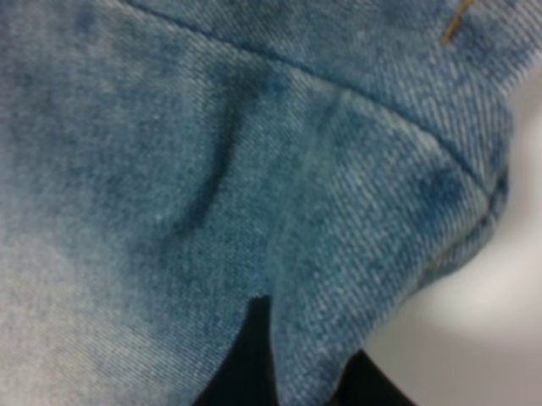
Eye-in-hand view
Along the camera's viewing axis, pixel [165, 156] is 13.4 cm out.
As far as I can tell, pixel [230, 58] is 12.4 cm from the camera.
Relative to the camera, pixel [519, 256] sits at a depth of 12.8 cm.
Pixel [103, 229] lies at roughly 13.9 cm from the camera.
